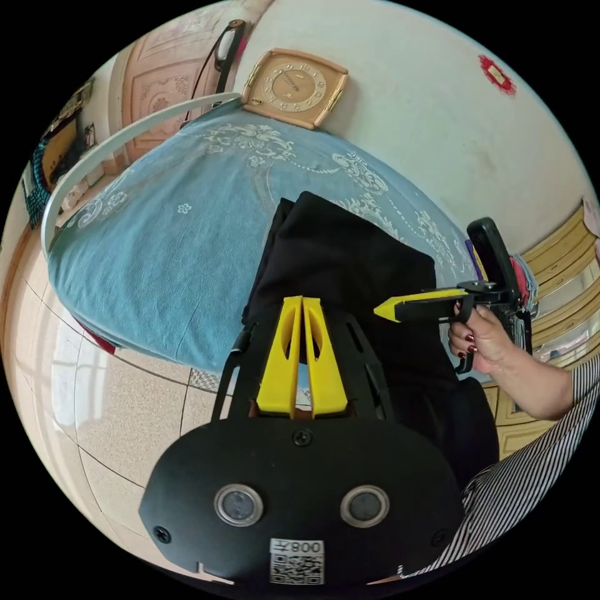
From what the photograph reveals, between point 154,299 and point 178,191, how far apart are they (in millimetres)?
176

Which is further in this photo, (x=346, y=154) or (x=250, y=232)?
(x=346, y=154)

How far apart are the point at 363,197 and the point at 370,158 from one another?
0.38 meters

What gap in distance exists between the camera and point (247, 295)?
0.18 metres

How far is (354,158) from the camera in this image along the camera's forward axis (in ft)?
1.53

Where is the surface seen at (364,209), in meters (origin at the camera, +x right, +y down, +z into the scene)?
(0.139, -0.220, 0.351)

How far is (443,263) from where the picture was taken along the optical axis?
0.45 m

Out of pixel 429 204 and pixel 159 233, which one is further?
pixel 429 204

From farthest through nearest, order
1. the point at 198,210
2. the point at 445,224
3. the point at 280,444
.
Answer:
the point at 445,224 → the point at 198,210 → the point at 280,444

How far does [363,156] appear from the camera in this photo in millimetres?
509

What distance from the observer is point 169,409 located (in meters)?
0.43

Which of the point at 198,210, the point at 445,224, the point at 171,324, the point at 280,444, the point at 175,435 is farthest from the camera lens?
the point at 445,224

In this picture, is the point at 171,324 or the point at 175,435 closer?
the point at 171,324

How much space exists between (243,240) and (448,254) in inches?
27.02

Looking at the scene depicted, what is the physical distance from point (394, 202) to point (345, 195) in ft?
0.70

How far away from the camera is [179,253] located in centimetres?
16.6

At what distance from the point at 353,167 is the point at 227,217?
1.490ft

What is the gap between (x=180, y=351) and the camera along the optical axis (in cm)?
14.6

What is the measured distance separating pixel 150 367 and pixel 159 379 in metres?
0.05

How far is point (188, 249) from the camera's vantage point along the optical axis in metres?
0.17

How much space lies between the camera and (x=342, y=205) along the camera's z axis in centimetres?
31.9

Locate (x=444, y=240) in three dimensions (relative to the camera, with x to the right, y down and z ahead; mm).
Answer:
(548, -258, 528)

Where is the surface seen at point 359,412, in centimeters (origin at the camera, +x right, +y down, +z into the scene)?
(2.1, 4.1, 5.9)
